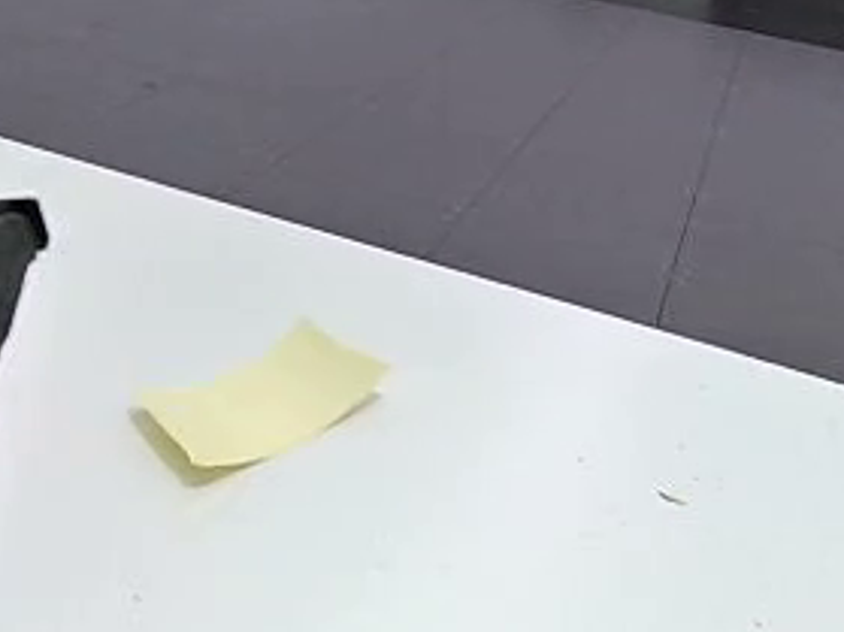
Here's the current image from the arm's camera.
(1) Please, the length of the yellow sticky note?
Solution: Roughly 88 millimeters.
